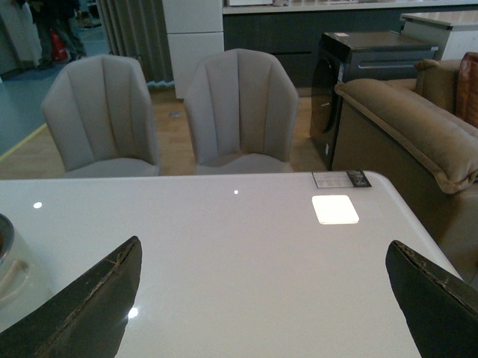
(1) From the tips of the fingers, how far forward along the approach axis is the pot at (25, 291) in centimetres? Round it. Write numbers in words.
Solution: Eighteen centimetres.
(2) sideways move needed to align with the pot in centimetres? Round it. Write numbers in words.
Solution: Left: twenty-eight centimetres.
